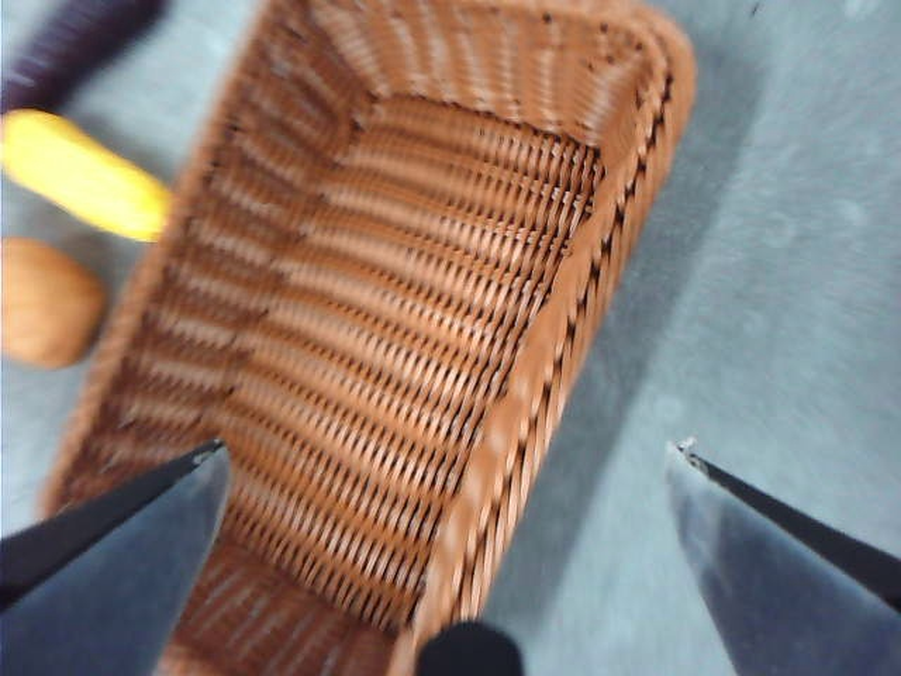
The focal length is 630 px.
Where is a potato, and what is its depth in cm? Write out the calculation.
Pixel: (42, 299)
Opposite edges: (52, 368), (55, 248)
Apparent size = sqrt((55 - 52)**2 + (368 - 248)**2) = 120 px
Physical size ~ 6.3 cm
Depth = focal length * physical size / apparent size = 630 * 6.3 / 120 = 33.1 cm
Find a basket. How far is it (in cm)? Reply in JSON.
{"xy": [424, 311], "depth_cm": 28.3}
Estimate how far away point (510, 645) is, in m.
0.08
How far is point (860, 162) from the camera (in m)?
0.25
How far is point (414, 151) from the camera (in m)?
0.30
